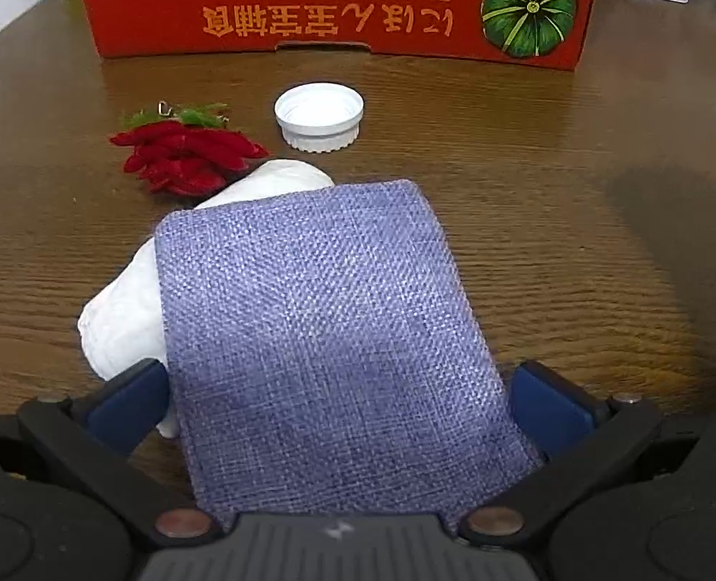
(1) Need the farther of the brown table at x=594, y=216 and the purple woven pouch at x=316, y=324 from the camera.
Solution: The brown table.
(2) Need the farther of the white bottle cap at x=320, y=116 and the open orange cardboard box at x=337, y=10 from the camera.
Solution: The open orange cardboard box.
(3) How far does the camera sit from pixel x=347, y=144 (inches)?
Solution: 9 in.
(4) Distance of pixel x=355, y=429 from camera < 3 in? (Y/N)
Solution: N.
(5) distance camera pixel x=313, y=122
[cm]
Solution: 23 cm.
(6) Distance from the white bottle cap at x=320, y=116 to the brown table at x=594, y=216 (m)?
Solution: 0.13 m.
